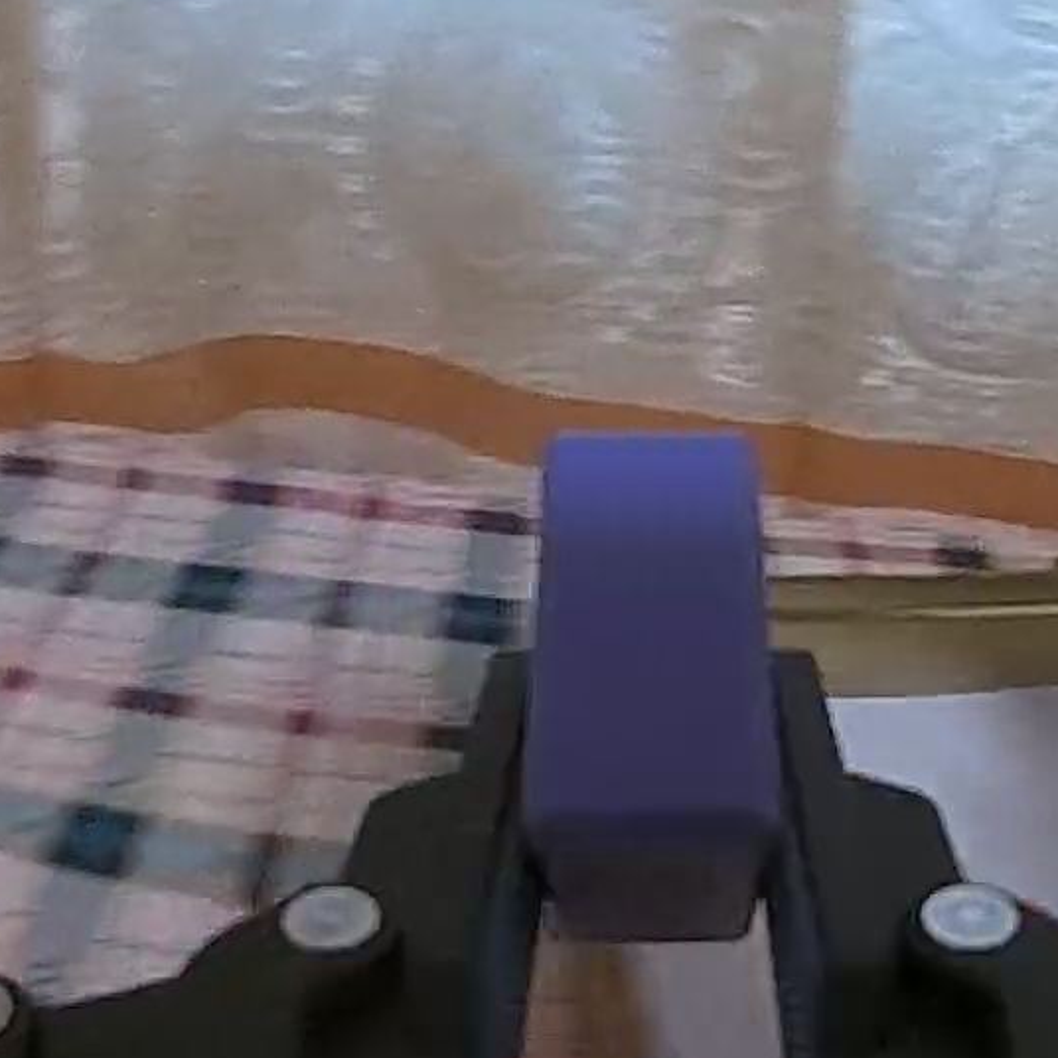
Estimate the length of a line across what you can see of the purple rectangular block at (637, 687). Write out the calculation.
True span ≈ 1.9 cm
Edges: (529, 687), (772, 687)
Span in the image = 772 - 529 = 243 px
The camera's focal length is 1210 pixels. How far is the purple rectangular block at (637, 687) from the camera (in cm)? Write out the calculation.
Depth = focal length × true span / span in the image = 1210 × 1.9 / 243 = 9.5 cm
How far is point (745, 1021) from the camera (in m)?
0.235
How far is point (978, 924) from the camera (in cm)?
7.7
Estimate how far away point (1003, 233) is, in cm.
40.2
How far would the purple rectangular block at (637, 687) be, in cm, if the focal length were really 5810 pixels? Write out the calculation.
Depth = focal length × true span / span in the image = 5810 × 1.9 / 243 = 45.4 cm
